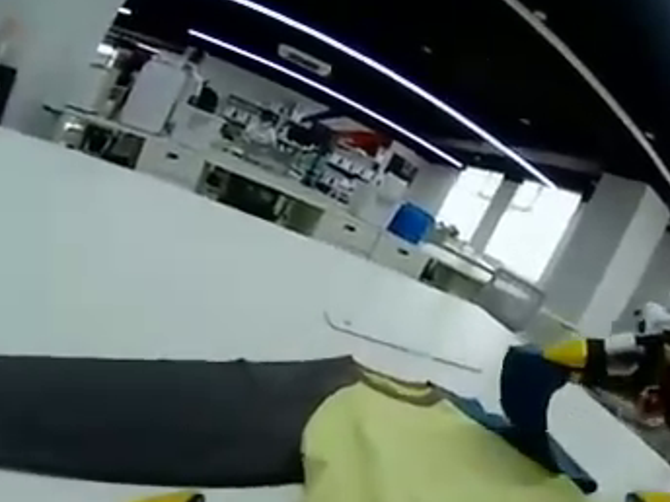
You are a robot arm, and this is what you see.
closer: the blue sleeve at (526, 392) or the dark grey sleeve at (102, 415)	The dark grey sleeve.
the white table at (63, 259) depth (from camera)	0.394 m.
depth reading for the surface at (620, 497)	0.368 m.
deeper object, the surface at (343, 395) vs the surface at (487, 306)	The surface at (487, 306).
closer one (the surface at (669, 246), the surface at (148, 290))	The surface at (148, 290).
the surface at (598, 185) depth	4.311 m.
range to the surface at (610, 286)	3.833 m.
